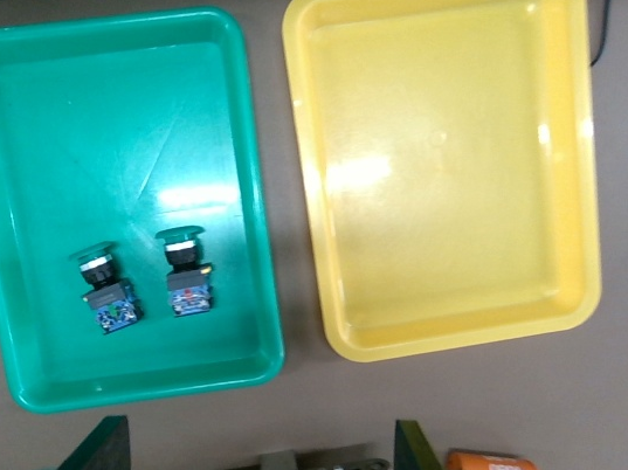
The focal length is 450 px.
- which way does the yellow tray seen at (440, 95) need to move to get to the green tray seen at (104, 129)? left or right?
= left
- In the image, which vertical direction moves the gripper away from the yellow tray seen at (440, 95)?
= down
